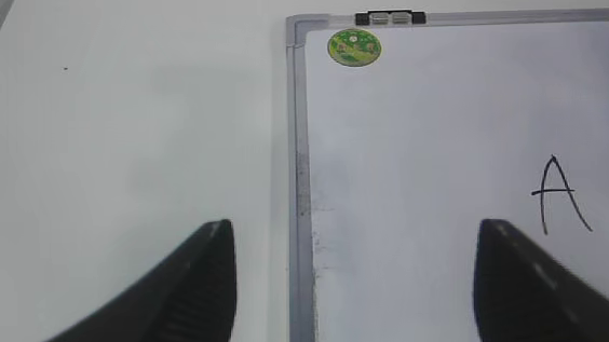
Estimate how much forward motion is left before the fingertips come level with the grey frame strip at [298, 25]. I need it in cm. about 44.3 cm
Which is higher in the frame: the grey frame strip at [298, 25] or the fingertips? the grey frame strip at [298, 25]
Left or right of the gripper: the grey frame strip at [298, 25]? left
